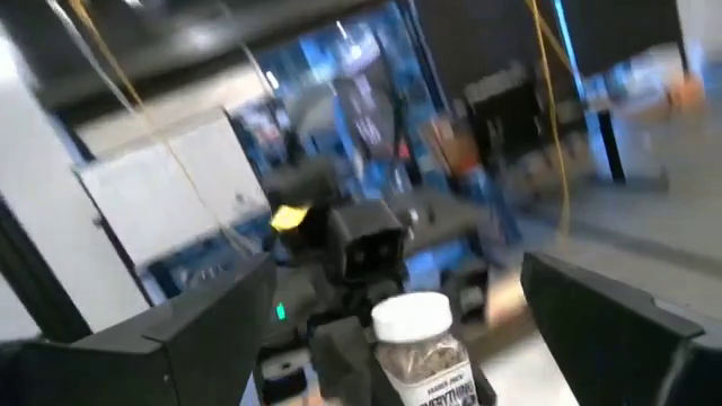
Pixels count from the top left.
Forward gap along the gripper's axis between gripper tips and the jar seen at <420, 340>?
a: 13 millimeters
b: 55 millimeters
c: 26 millimeters
b
Which way must you shift to be aligned with the jar seen at <420, 340>: left or right?
a: right
b: left
a
The jar seen at <420, 340> relative to the end effector axis, up/down, as seen from the wrist camera?
a: down 74 millimeters
b: up 74 millimeters
a
